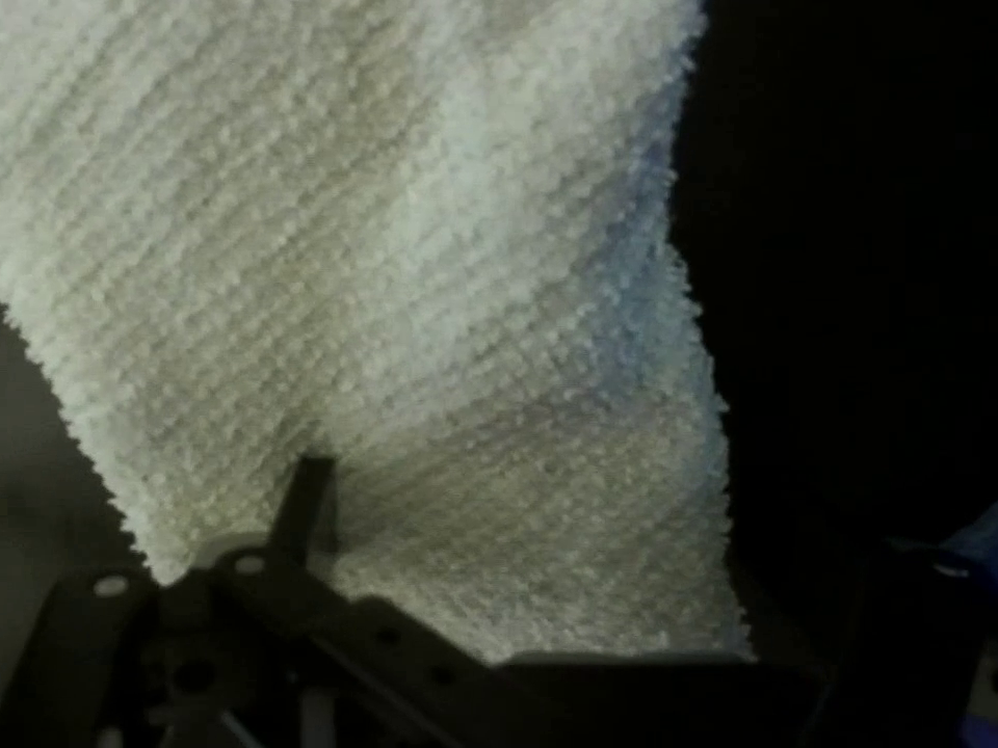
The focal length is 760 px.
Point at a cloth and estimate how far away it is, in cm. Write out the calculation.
Position in the image: (359, 302)
Edge pixels: (20, 330), (699, 330)
Span in pixels = 699 - 20 = 679 px
Actual span ≈ 12.1 cm
Distance = focal length * actual span / span in pixels = 760 * 12.1 / 679 = 13.5 cm
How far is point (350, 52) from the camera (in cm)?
12.1
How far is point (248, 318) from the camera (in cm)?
13.5
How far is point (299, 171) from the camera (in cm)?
12.7
